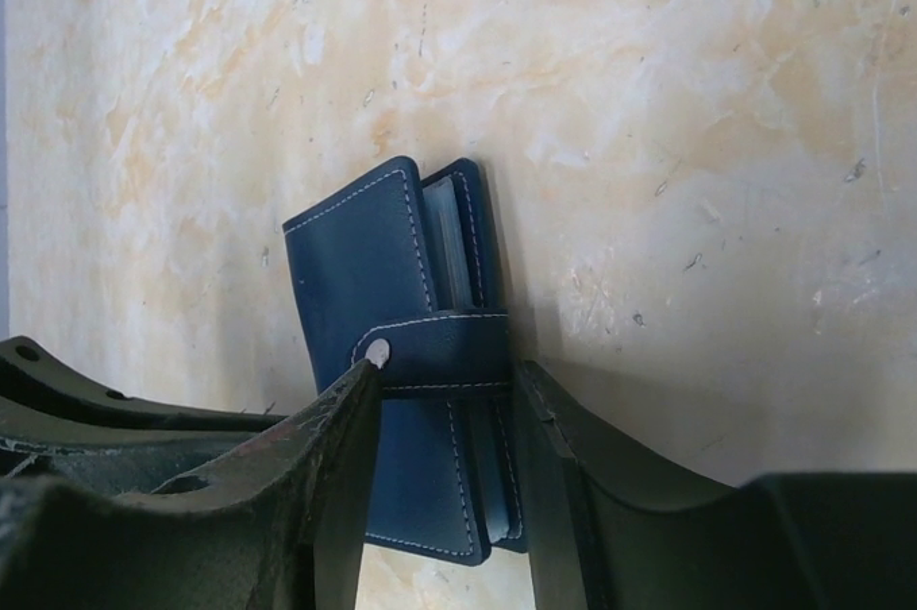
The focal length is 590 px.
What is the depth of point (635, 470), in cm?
7.9
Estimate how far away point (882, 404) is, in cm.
10.1
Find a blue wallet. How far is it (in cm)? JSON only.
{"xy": [390, 246], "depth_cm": 15.7}
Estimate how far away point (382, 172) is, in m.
0.158
